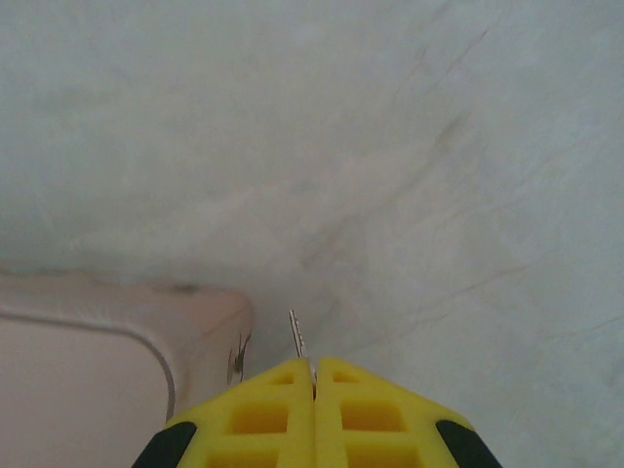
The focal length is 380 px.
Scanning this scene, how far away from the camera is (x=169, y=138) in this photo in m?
0.17

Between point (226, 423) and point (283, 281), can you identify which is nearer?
point (226, 423)

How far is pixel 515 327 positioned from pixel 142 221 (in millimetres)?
171

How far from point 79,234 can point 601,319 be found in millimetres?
234

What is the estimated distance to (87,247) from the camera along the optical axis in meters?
0.18

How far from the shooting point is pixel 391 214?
16.8 cm

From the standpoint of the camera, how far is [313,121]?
0.17 metres

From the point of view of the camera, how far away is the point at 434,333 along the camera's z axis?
165mm

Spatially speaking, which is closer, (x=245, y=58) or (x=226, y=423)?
(x=226, y=423)

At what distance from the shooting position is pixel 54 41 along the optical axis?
17.9cm

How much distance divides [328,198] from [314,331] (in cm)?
5.9

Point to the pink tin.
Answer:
(107, 361)

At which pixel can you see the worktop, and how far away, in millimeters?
(409,146), 168 millimeters

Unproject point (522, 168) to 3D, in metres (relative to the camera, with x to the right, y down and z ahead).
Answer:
(0.093, -0.029, 0.165)

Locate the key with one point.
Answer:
(296, 336)

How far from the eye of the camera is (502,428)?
0.534ft

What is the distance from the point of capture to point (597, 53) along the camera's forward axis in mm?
164

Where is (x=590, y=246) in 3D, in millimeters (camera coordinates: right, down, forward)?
(121, 5, 162)

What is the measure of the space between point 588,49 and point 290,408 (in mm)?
192
